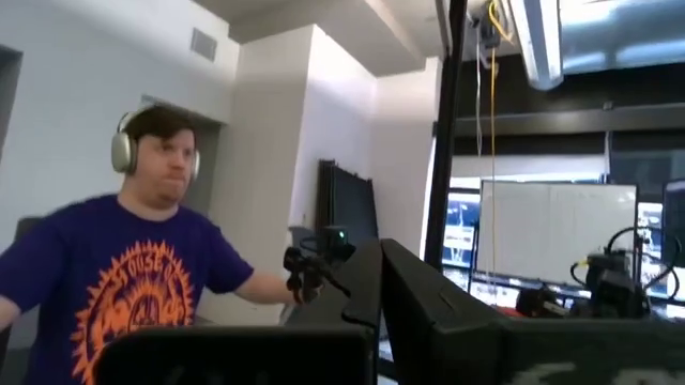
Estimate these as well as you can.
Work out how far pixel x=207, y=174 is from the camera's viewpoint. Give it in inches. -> 150.3 inches.
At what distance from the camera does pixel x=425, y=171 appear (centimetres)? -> 369.6 centimetres.
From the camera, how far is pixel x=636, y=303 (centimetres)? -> 56.7 centimetres.
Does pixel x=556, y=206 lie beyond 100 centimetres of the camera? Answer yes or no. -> Yes.
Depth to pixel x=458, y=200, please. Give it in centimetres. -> 355.8 centimetres.
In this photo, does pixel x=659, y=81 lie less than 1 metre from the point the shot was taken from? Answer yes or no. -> No.
